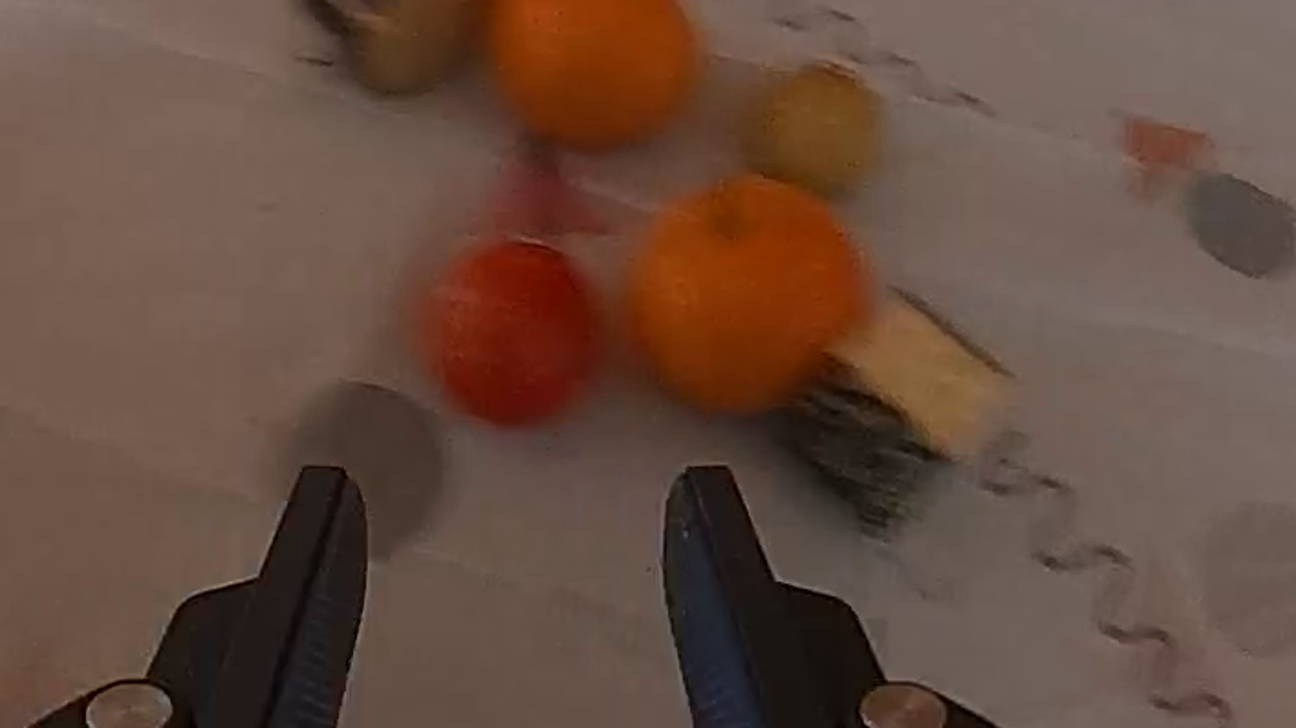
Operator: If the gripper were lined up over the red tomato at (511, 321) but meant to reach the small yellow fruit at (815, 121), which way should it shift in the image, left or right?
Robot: right
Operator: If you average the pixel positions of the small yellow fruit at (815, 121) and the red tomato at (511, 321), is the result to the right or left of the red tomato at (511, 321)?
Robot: right
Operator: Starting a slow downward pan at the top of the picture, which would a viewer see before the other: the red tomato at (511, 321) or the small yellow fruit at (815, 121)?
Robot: the small yellow fruit
